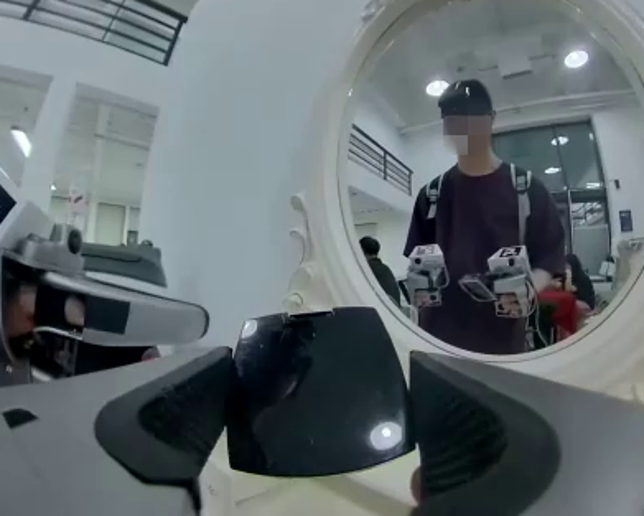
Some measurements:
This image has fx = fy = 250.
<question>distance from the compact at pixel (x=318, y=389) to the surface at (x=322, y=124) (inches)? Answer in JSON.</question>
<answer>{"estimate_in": 16.7}</answer>
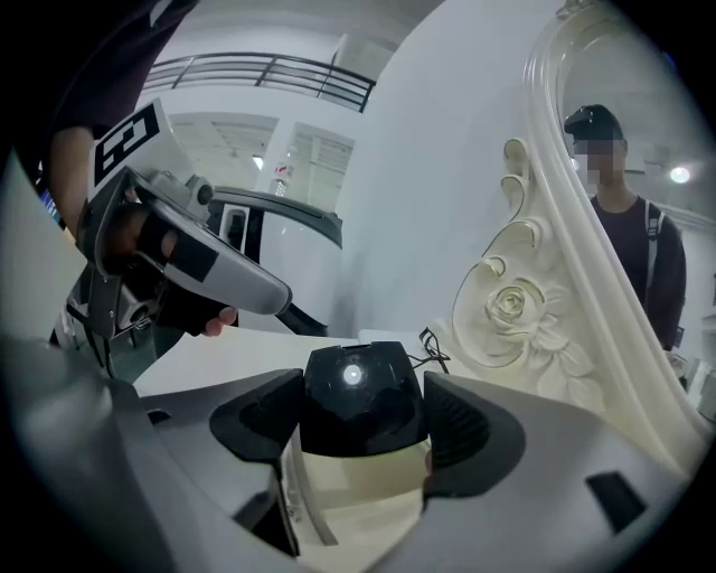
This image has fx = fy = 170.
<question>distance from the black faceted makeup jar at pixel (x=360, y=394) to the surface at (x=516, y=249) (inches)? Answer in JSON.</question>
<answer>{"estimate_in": 8.9}</answer>
